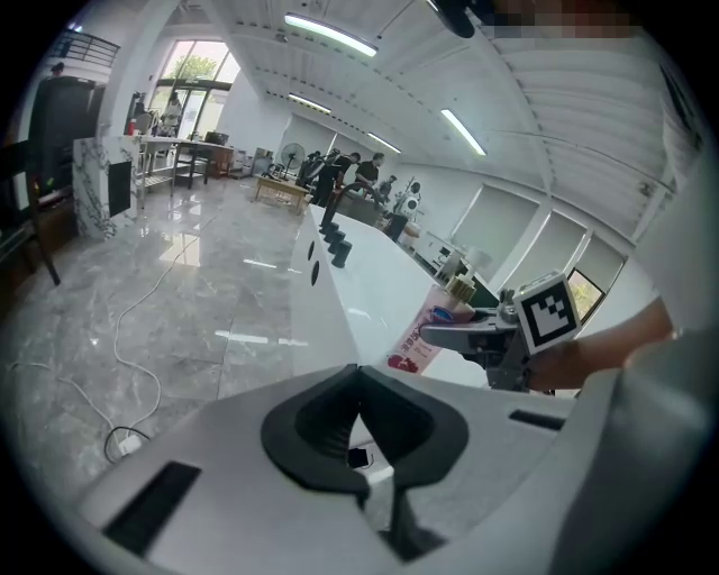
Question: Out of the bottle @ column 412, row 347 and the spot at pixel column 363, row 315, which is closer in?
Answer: the bottle @ column 412, row 347

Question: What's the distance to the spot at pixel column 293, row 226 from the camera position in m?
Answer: 2.46 m

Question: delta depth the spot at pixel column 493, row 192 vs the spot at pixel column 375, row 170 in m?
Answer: 0.51 m

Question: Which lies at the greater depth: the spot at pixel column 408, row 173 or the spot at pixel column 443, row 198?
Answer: the spot at pixel column 408, row 173

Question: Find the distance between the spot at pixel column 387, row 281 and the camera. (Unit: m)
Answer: 1.34 m

